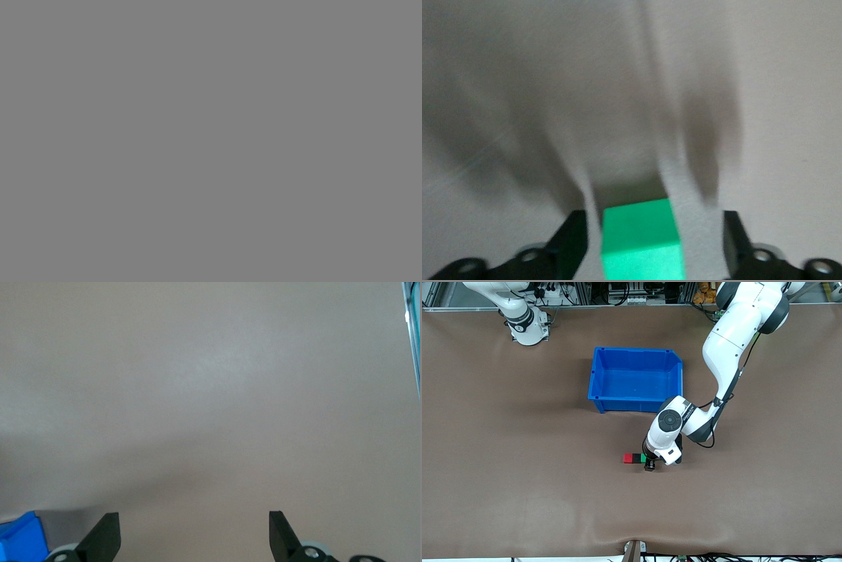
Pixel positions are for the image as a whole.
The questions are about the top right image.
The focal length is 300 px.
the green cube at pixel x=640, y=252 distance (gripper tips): 1.6 in.
